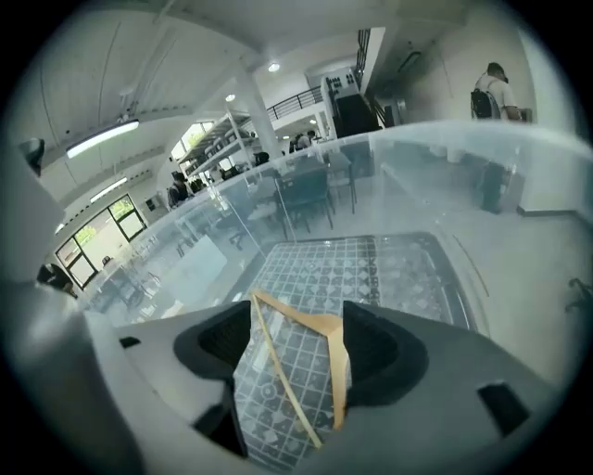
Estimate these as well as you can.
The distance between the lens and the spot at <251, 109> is 70.1 inches.
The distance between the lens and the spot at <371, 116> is 140.4 inches.
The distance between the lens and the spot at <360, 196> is 14.6 inches.
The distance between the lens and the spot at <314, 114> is 222.5 inches.
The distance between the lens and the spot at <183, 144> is 192.1 inches.
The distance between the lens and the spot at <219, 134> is 82.2 inches.
